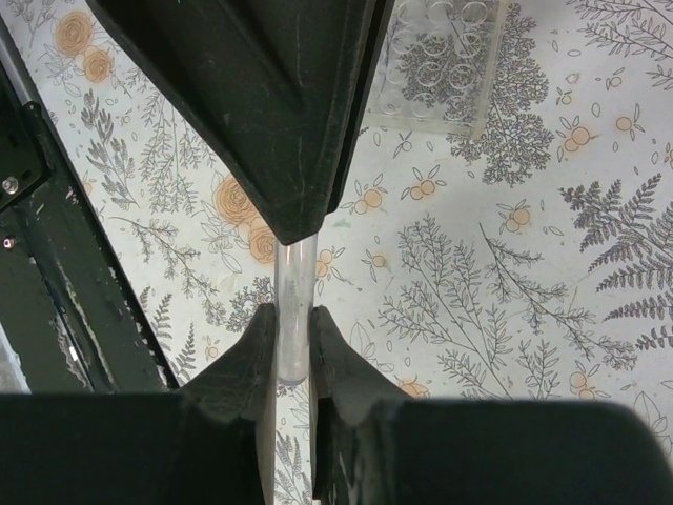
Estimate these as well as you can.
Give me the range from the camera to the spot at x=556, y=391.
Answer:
That's 29.0 centimeters.
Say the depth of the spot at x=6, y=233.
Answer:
The spot at x=6, y=233 sits about 37.2 centimeters away.
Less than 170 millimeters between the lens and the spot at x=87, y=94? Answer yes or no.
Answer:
No
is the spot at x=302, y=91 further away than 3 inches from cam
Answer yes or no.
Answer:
Yes
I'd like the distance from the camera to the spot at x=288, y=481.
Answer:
It's roughly 31.8 centimeters from the lens.
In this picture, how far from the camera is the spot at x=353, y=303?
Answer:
31.6 centimeters, roughly.
